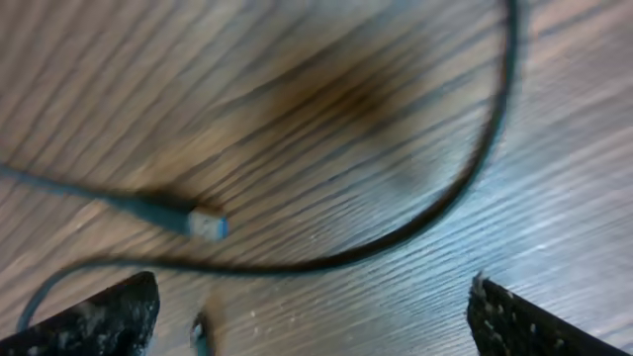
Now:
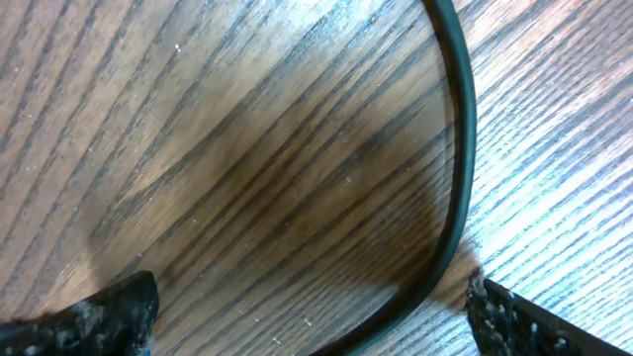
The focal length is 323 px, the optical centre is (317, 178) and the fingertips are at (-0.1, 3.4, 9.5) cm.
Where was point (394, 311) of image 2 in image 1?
[401, 237]
